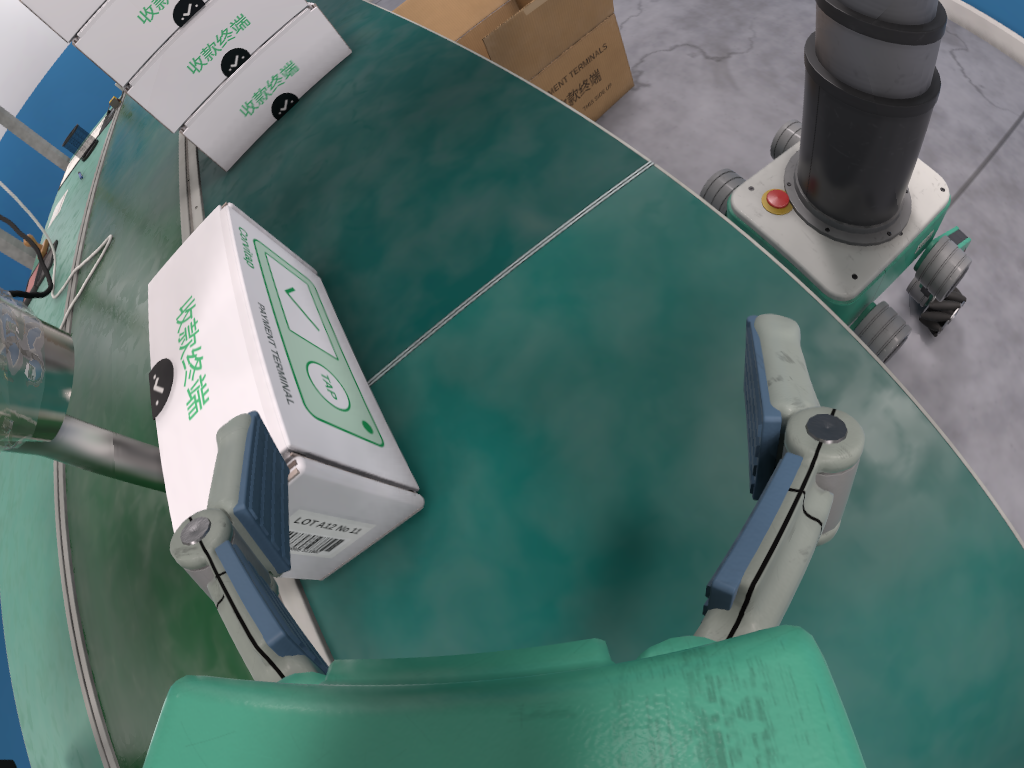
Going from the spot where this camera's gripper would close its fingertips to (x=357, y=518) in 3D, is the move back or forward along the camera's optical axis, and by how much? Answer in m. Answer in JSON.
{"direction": "forward", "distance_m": 0.099}

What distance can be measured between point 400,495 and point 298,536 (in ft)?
0.173

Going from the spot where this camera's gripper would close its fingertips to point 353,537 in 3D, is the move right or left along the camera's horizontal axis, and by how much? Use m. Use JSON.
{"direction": "left", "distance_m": 0.076}

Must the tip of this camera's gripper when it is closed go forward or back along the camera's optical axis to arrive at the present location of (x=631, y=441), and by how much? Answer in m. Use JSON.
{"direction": "forward", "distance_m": 0.103}

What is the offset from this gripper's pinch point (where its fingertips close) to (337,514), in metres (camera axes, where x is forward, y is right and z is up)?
(0.086, -0.074, -0.054)

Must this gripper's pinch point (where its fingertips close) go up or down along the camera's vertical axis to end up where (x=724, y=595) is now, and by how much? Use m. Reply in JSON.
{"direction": "down", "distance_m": 0.024}

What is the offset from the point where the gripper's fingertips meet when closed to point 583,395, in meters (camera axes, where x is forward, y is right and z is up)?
(0.120, 0.038, -0.001)

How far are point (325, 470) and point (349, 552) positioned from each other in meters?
0.085

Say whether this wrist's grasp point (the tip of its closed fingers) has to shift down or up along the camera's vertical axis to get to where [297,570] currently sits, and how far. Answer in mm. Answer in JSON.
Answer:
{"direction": "down", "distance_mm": 92}

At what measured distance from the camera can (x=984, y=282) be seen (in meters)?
0.778

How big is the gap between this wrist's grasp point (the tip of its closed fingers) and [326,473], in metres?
0.097

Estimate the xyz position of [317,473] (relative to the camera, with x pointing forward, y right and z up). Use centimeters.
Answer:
(18.3, -7.4, -3.4)

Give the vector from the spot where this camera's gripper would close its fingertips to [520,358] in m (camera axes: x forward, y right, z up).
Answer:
(0.139, 0.008, 0.018)

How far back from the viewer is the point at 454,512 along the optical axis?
0.250 m

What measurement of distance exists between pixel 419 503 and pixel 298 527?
0.217 feet

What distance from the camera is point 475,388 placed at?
27.0cm

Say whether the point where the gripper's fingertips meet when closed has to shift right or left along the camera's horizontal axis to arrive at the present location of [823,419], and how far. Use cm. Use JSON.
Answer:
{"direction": "right", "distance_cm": 5.8}

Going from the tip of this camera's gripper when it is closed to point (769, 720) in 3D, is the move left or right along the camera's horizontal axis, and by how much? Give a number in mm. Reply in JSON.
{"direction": "right", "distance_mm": 24}

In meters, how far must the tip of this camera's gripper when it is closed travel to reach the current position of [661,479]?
0.122

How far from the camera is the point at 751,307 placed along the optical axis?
0.753ft
